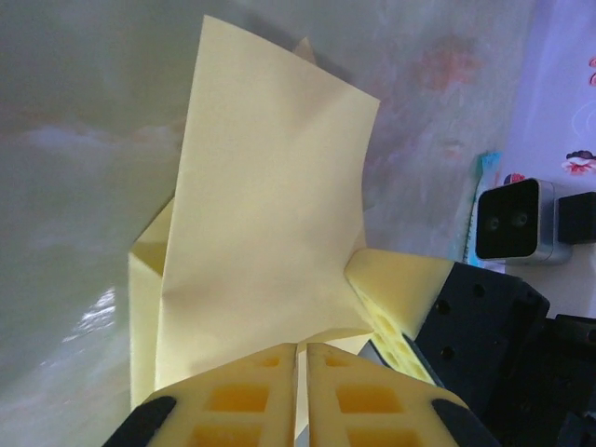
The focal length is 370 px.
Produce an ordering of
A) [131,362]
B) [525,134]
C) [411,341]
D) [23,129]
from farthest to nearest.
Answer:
[525,134], [411,341], [131,362], [23,129]

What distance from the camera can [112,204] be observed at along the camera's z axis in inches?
3.60

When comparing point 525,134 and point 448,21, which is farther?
point 525,134

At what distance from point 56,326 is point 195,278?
3.8 centimetres

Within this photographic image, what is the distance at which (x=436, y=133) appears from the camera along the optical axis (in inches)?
10.82

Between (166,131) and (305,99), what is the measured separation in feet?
0.194

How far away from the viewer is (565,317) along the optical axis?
0.519 ft

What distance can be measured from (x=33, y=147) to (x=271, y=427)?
0.072m

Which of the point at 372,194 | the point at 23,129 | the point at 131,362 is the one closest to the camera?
the point at 23,129

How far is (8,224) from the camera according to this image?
7.5cm

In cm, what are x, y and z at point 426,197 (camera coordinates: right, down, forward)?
(10.1, -2.0, 28.9)

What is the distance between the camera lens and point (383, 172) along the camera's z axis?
0.704 feet

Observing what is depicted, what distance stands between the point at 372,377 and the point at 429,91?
223mm

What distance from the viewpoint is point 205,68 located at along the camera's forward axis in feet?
0.341

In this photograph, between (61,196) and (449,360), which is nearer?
(61,196)

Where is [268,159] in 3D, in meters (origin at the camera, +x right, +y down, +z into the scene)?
(-0.010, -0.022, 0.127)

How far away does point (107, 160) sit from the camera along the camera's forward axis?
88 millimetres

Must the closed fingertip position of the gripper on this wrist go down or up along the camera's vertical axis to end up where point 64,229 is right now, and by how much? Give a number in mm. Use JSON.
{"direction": "up", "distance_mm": 28}

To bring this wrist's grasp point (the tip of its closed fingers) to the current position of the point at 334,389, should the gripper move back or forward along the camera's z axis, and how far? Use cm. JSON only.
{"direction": "back", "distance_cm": 2.7}

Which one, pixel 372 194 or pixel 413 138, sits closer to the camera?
pixel 372 194

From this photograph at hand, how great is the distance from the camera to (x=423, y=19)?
21.2 centimetres

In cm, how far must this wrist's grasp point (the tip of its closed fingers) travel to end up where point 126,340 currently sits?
5.1

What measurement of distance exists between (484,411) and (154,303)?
13.1cm

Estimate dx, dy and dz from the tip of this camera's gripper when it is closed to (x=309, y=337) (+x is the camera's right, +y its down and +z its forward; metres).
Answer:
(0.004, 0.019, 0.061)

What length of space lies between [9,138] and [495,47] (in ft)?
1.368

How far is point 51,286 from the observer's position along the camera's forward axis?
8.4 cm

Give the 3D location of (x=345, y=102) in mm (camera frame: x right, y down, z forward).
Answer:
(21, -54, 163)
